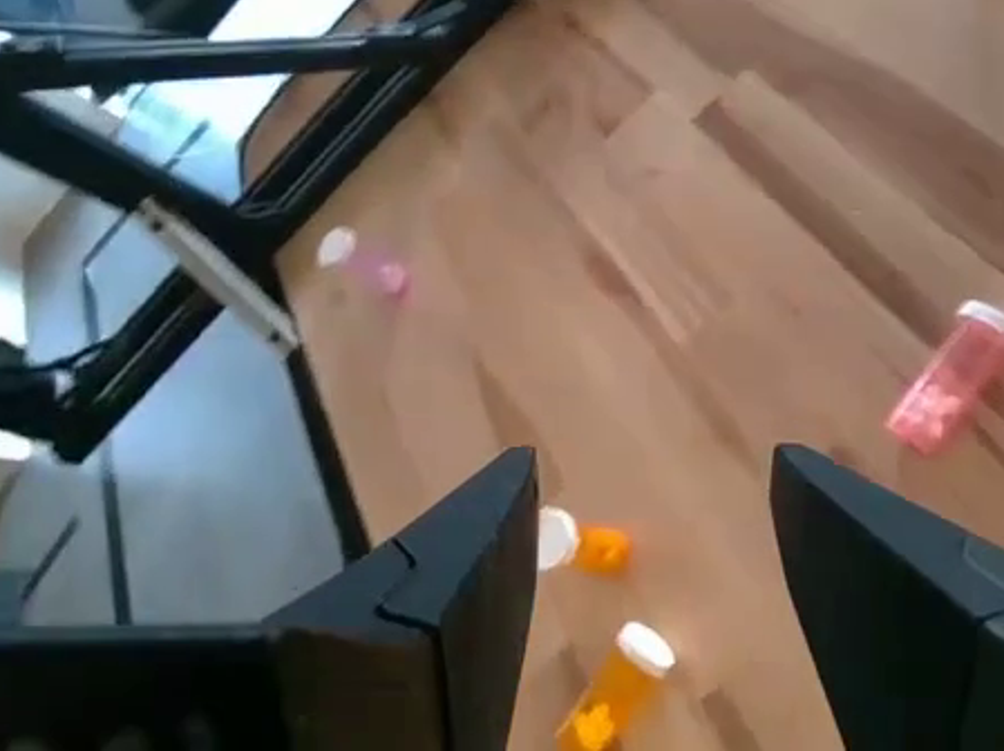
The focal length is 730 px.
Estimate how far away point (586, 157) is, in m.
0.460
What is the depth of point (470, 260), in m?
0.483
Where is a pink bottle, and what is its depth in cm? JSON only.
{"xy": [978, 349], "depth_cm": 29.5}
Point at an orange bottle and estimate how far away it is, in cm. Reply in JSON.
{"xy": [640, 660], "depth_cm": 32.5}
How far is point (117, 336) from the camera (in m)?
0.657
